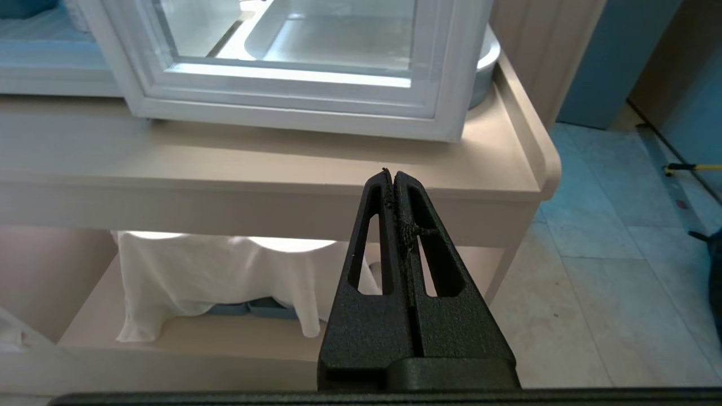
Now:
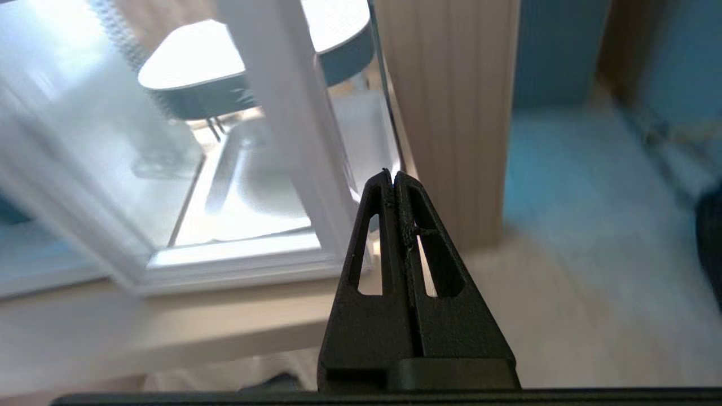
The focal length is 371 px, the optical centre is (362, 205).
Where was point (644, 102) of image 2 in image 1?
[670, 139]
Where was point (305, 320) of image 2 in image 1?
[360, 183]
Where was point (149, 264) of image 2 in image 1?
[167, 69]
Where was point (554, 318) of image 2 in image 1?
[550, 323]
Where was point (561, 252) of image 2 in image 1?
[567, 261]
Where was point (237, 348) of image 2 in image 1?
[255, 209]
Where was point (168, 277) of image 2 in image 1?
[188, 95]
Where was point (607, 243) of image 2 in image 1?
[614, 262]
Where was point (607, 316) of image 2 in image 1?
[605, 333]
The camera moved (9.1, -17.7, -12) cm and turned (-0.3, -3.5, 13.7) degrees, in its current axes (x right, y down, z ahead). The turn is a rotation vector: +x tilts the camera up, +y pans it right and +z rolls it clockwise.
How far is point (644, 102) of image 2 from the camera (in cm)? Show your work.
In image 1: (670, 139)
Lens distortion: small
Without the rotation = (670, 139) rotated by (0.3, 3.5, -13.7) degrees = (684, 56)
Parallax in y = 56 − 102 = -46 px
Pixels from centre = 56 − 205 = -149 px
Depth = (focal length × move down − pixels from centre × move ahead) ÷ parallax = (371 × (-17.7) − (-149) × (-12)) ÷ (-46) = (-6566.7 − 1788) ÷ (-46) = -8354.7 ÷ (-46) = 181.6 cm
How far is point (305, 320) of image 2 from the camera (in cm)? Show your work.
In image 1: (360, 183)
Lens distortion: small
Without the rotation = (360, 183) rotated by (0.3, 3.5, -13.7) degrees = (377, 179)
Parallax in y = 179 − 320 = -141 px
Pixels from centre = 179 − 205 = -26 px
Depth = (focal length × move down − pixels from centre × move ahead) ÷ parallax = (371 × (-17.7) − (-26) × (-12)) ÷ (-141) = (-6566.7 − 312) ÷ (-141) = -6878.7 ÷ (-141) = 48.8 cm
